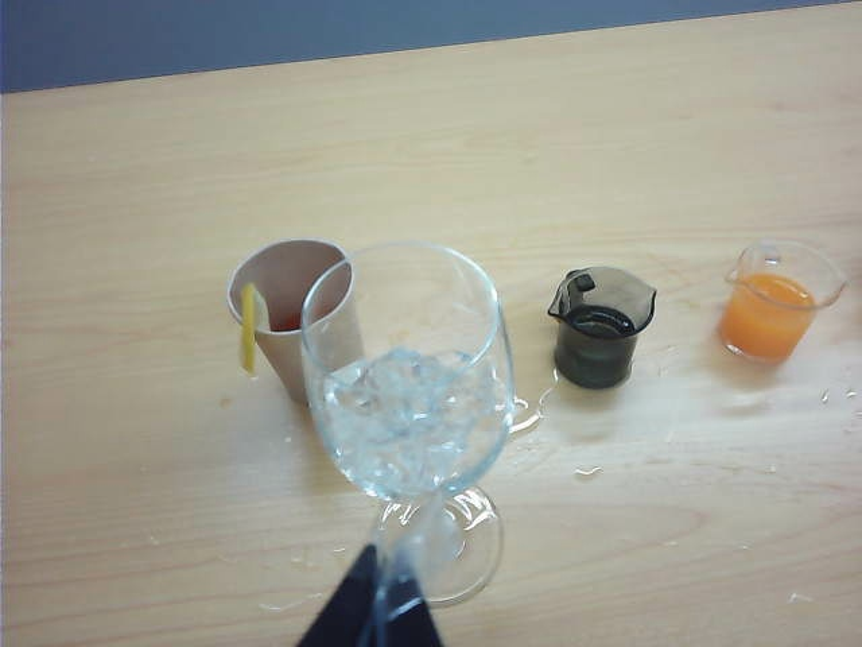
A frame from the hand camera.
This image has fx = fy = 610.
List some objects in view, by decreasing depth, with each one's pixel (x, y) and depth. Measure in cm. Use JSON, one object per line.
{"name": "small glass beaker", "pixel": [780, 286], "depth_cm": 40.3}
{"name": "small glass beaker", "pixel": [600, 312], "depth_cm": 40.3}
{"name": "white cup", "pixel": [283, 272], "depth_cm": 38.6}

